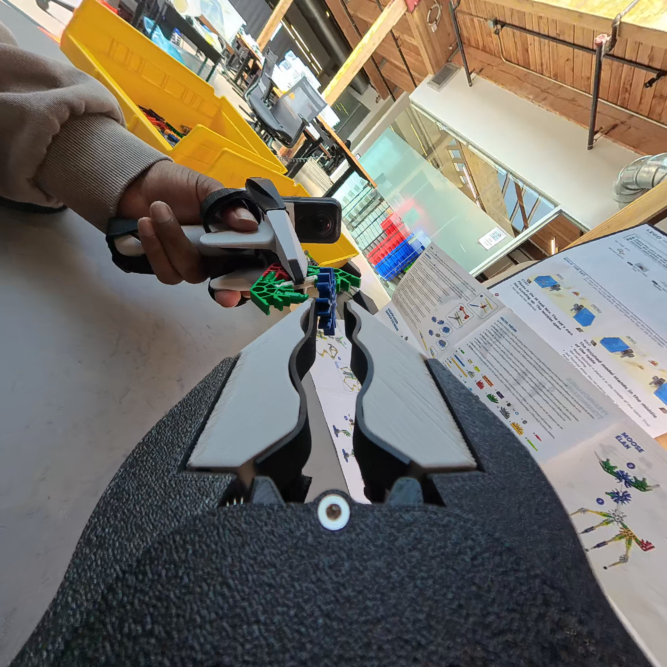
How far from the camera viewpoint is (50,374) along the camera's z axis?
0.180 meters

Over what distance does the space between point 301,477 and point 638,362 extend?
477mm

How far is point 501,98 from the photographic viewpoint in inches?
166.83

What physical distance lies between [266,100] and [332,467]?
4464mm

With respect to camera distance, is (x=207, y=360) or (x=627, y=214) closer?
(x=207, y=360)

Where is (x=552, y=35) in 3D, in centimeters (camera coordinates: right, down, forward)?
(261.6, -356.2, 334.2)

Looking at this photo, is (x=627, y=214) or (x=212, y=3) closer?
(x=212, y=3)

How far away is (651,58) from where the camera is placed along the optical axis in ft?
8.707

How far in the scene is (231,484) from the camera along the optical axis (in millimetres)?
60

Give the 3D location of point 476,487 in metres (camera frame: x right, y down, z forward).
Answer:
(0.030, 0.033, 0.060)

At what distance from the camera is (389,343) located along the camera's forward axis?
0.104 metres

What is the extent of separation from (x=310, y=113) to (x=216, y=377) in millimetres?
4102

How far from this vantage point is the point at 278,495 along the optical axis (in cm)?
5.8

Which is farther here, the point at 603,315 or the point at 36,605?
the point at 603,315

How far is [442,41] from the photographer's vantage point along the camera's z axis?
4.731m

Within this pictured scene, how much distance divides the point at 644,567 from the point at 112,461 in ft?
1.641

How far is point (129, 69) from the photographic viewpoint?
0.448 m
